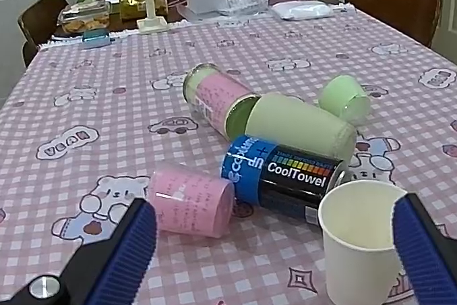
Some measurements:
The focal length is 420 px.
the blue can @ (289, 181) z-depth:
0.362 meters
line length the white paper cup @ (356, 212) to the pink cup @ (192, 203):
0.140 meters
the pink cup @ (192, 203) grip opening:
0.078 meters
